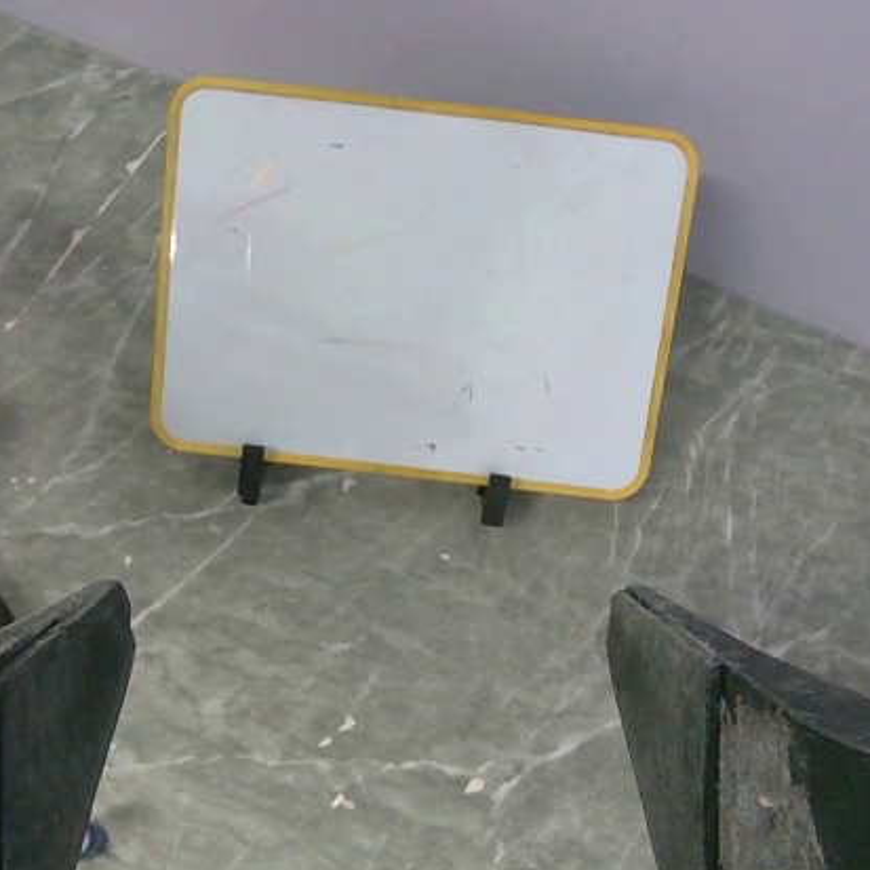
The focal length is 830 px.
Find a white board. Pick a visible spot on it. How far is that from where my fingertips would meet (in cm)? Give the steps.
Where the fingertips would meet: at (384, 593), depth ≈ 14.9 cm
White board: at (424, 289), depth ≈ 47.8 cm
Forward = object depth - fingertip depth = 47.8 - 14.9 = 32.9 cm
Right of the fingertips ≈ 1.6 cm
Down from the fingertips ≈ -13.8 cm
Distance = sqrt(forward^2 + right^2 + down^2) = sqrt(32.9^2 + 1.6^2 + (-13.8)^2) = 35.7 cm
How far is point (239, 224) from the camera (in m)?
0.473
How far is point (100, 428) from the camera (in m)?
0.531
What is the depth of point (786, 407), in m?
0.556
